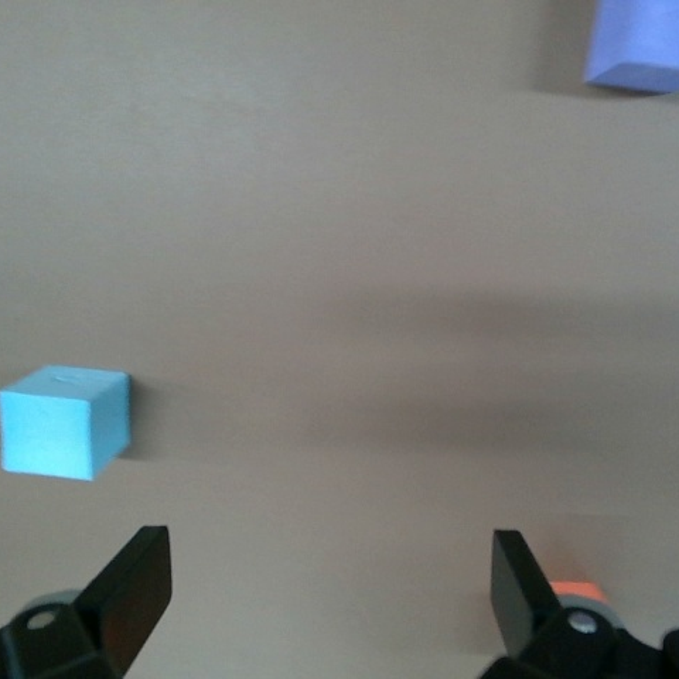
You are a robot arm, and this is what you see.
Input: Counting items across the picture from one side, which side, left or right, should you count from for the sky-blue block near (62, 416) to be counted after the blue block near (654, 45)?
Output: right
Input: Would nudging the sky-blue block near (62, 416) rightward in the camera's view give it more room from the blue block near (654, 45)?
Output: no
